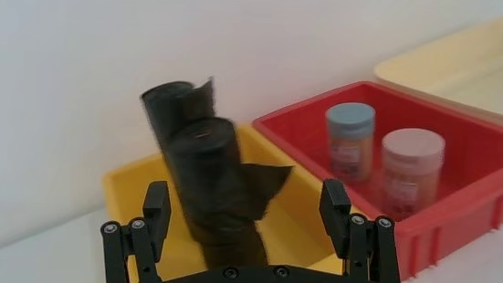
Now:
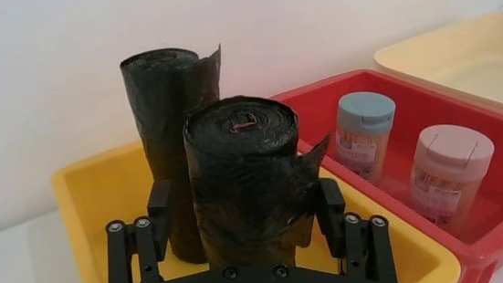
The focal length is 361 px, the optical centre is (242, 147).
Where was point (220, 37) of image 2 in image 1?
[231, 65]
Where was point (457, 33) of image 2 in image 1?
[467, 39]
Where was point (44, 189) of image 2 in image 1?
[98, 189]
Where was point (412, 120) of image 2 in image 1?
[401, 124]
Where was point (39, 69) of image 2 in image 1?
[92, 100]
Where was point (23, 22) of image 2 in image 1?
[80, 67]
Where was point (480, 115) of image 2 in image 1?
[451, 118]
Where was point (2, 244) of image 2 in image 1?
[69, 230]
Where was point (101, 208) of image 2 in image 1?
[139, 202]
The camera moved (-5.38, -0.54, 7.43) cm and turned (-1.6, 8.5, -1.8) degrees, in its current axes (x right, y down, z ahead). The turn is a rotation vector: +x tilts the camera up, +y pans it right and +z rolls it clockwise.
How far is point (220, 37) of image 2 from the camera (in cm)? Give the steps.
Same point in image 1: (231, 65)
Lens distortion: small
With the camera's turn undone = (231, 65) rotated by (1.6, -8.5, 1.8) degrees = (179, 52)
Parallax in x = 179 - 220 = -41 px
Pixels from centre = 179 - 242 = -63 px
Depth = (focal length * move right - pixels from centre * move ahead) / parallax = (361 * (-5.38) - (-63) * 7.43) / (-41) = (-1942.18 - (-468.09)) / (-41) = -1474.09 / (-41) = 36.0 cm
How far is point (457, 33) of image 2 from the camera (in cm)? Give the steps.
Same point in image 1: (467, 39)
Lens distortion: small
With the camera's turn undone = (467, 39) rotated by (1.6, -8.5, 1.8) degrees = (403, 42)
Parallax in x = 403 - 457 = -54 px
Pixels from centre = 403 - 242 = 161 px
Depth = (focal length * move right - pixels from centre * move ahead) / parallax = (361 * (-5.38) - 161 * 7.43) / (-54) = (-1942.18 - 1196.23) / (-54) = -3138.41 / (-54) = 58.1 cm
